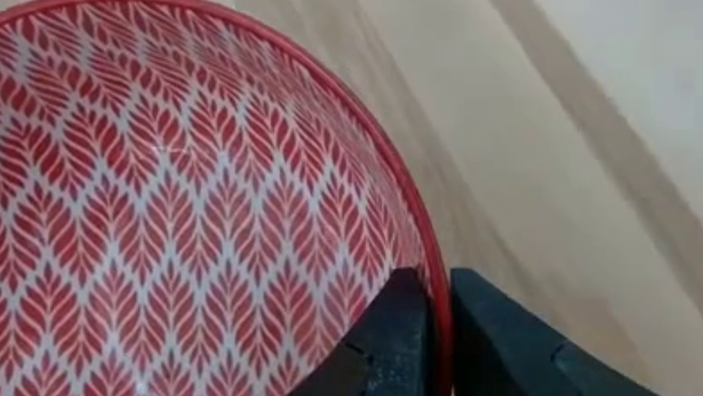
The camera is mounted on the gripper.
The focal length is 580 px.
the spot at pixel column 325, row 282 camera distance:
0.126 metres.
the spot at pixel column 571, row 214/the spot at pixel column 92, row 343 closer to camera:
The spot at pixel column 92, row 343.
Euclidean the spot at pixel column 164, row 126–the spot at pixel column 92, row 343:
0.051 metres.
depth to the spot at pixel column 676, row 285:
0.190 metres.
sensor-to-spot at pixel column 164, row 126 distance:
0.129 metres.
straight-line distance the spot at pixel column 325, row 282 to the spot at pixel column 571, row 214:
0.116 metres.
